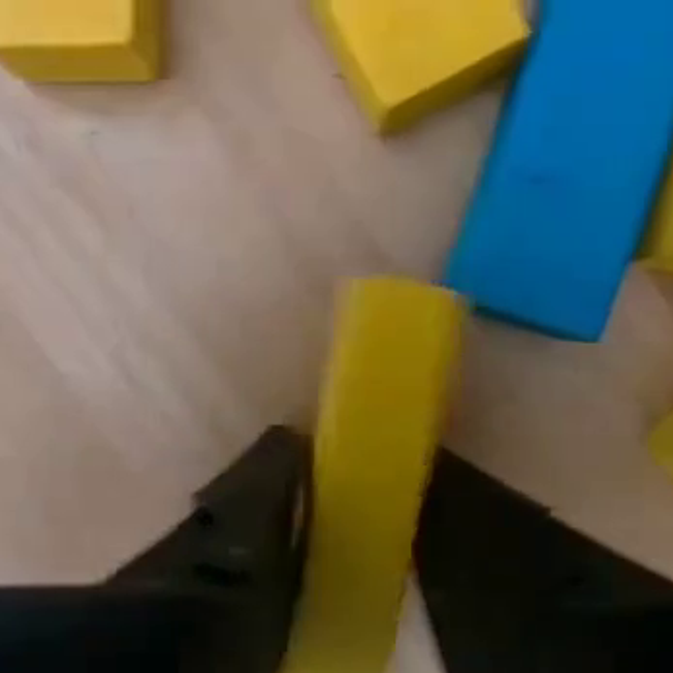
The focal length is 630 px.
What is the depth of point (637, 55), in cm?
8.9
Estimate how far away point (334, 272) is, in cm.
10.6
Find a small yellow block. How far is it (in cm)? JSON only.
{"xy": [59, 39], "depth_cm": 9.3}
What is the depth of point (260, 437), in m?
0.102
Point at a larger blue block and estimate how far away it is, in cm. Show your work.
Location: (594, 109)
Endpoints: (500, 120), (659, 177)
Apparent size = sqrt((659 - 500)^2 + (177 - 120)^2) = 169 px
Actual size: about 2.4 cm
Distance = focal length * actual size / apparent size = 630 * 2.4 / 169 = 8.9 cm
